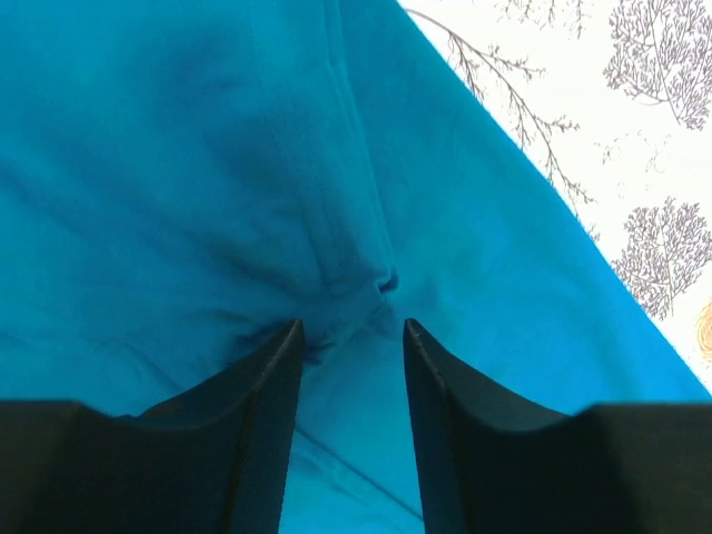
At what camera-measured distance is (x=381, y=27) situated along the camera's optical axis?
0.449 feet

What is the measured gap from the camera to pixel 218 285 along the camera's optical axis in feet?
0.47

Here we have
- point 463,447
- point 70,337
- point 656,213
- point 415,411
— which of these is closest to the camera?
point 463,447

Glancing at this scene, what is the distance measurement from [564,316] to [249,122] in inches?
5.62

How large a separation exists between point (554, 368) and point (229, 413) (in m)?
0.16

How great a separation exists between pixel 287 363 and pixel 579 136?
0.474ft

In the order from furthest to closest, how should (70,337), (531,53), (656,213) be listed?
(656,213)
(531,53)
(70,337)

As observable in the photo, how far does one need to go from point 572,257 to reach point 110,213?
0.547ft

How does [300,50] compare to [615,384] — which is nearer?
[300,50]

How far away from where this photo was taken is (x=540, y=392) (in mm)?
191

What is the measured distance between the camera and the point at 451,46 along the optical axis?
5.97 inches

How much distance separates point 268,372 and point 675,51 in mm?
200

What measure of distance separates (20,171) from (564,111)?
186mm

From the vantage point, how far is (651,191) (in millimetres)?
188

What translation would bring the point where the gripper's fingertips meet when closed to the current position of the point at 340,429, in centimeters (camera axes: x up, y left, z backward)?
(-4.3, 0.5, -2.1)

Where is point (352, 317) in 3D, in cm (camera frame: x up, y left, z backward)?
(-1.6, 0.2, -15.5)

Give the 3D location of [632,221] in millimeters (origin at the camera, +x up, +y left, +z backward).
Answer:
(22, -121, -189)

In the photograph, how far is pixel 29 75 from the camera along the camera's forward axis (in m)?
0.12

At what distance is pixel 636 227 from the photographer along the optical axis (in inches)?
7.51

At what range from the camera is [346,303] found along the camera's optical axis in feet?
0.50

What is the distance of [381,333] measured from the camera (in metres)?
0.16

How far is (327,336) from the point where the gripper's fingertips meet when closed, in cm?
1.1

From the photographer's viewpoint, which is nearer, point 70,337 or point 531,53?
point 70,337

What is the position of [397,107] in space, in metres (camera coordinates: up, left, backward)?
(0.055, -0.014, -0.146)

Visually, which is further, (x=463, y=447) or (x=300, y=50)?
(x=300, y=50)

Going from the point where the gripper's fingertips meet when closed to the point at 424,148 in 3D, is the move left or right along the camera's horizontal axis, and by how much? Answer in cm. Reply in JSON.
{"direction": "right", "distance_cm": 2.5}

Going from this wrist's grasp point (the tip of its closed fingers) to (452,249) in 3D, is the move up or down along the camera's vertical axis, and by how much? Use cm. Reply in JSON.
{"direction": "up", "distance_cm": 2.7}
